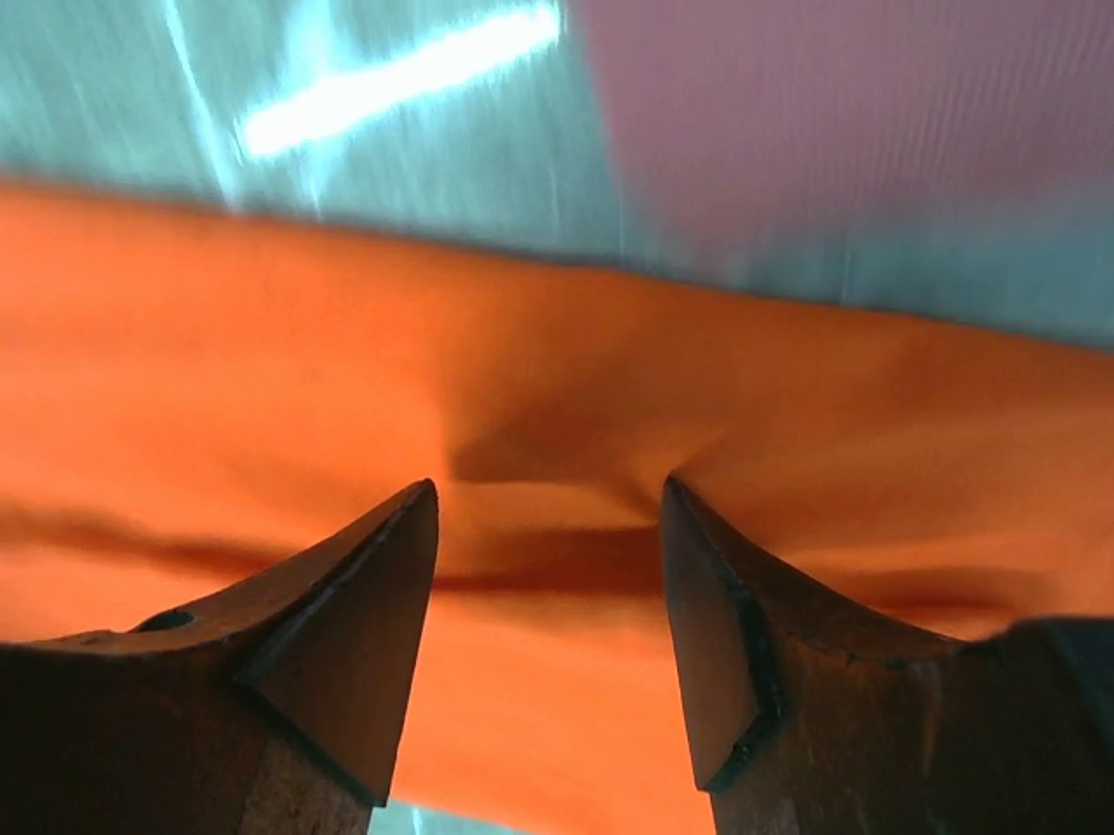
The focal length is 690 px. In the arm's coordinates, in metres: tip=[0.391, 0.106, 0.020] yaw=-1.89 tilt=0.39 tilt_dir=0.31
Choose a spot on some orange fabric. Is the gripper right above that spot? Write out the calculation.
Orange fabric: pixel (221, 383)
Spot straight below the gripper: (552, 486)
Offset right in the picture ≈ -0.078 m
Offset up in the picture ≈ 0.017 m
Picture right, in the arm's axes = (cos(yaw), sin(yaw)) = (cos(-1.89), sin(-1.89)) = (-0.314, -0.949)
Picture up, in the arm's axes = (-sin(yaw), cos(yaw)) = (0.949, -0.314)
Move = offset right × picture right + offset up × picture up = -0.078 × (-0.314, -0.949) + 0.017 × (0.949, -0.314) = (0.041, 0.069) m
Target = tip + move = (0.391, 0.106) + (0.041, 0.069) = (0.432, 0.175) m
Distance to move = √(0.041² + 0.069²) = 0.080 m
Lined up (within 0.02 m)? 0.080 ≥ 0.02, so no
